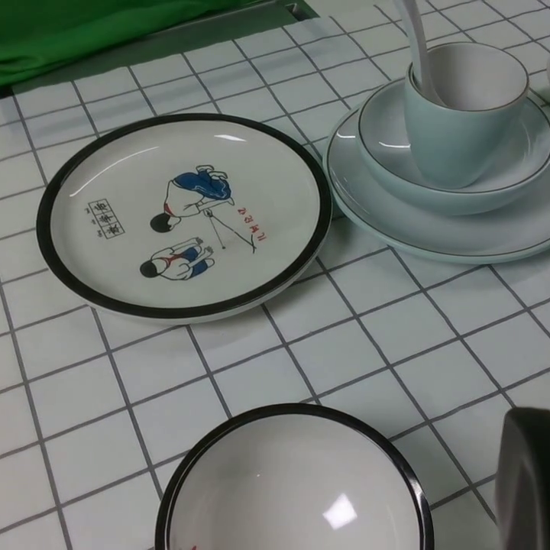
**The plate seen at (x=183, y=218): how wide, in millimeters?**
About 186 mm.

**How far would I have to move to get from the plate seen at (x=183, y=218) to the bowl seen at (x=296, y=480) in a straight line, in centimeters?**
20.6 cm

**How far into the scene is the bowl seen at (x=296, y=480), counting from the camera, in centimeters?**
Approximately 32.8 cm.

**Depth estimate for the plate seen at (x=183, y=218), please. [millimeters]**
Close to 463 mm.

